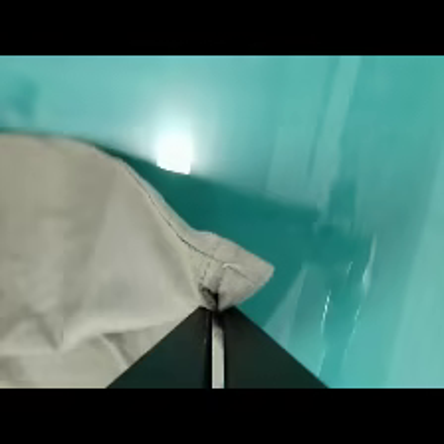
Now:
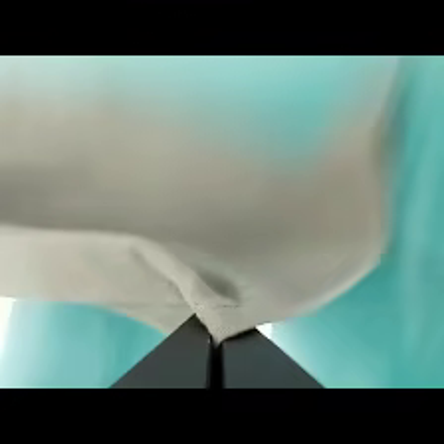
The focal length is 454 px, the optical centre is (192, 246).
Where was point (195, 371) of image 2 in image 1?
on the gripper
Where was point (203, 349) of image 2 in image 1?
on the gripper
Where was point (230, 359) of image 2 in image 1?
on the gripper
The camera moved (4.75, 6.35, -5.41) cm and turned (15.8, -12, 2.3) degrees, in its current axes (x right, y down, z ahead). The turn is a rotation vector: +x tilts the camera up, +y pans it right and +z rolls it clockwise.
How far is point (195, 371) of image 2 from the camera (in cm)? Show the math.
In image 1: it moves with the camera, so can't triangulate
Depth by eye ≈ 11.2 cm
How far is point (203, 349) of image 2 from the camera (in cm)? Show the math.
In image 1: it moves with the camera, so can't triangulate
Depth by eye ≈ 12.4 cm
